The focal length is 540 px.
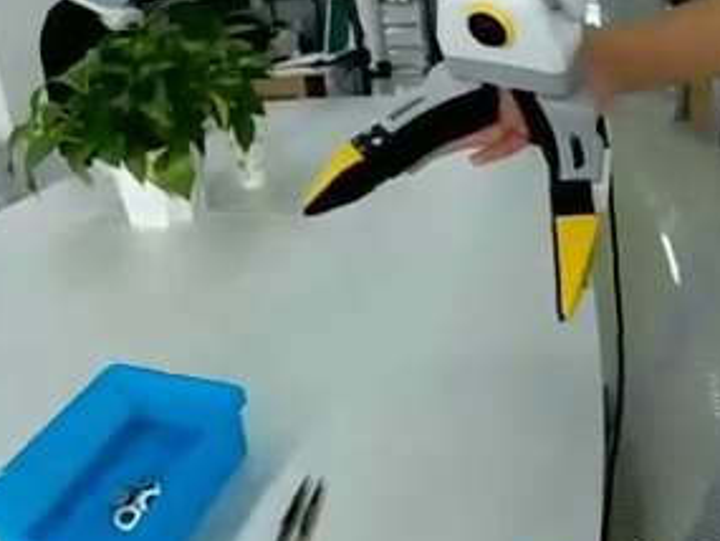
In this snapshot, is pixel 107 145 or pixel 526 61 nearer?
pixel 526 61

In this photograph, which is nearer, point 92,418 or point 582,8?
point 582,8

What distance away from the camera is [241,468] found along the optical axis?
13.35 inches

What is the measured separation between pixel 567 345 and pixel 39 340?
538 mm

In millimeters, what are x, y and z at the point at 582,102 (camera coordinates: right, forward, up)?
(130, 274, 95)

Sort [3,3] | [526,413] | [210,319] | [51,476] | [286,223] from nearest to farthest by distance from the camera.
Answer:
[51,476], [526,413], [210,319], [286,223], [3,3]

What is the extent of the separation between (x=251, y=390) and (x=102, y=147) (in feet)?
1.374

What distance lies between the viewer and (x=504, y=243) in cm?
64.9

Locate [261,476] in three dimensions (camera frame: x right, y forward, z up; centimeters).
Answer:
(-6.2, 33.4, -13.7)

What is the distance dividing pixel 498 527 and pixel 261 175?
0.755 metres

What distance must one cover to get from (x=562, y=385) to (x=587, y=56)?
0.808 ft

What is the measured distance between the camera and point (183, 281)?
1.984ft

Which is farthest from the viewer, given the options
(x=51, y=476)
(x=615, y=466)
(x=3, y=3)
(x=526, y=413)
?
(x=3, y=3)

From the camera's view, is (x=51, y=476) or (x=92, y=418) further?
(x=92, y=418)

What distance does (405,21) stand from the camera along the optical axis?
17.927 ft

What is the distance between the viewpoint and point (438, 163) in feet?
3.234

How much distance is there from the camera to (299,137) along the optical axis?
50.00 inches

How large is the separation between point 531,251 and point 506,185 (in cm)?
25.5

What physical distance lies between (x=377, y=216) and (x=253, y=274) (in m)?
0.219

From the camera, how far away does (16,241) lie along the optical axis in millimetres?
819

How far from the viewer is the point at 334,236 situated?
693 millimetres

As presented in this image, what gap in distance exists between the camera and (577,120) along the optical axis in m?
0.269

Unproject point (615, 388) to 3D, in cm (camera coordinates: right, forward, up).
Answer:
(22.0, 40.7, -8.8)
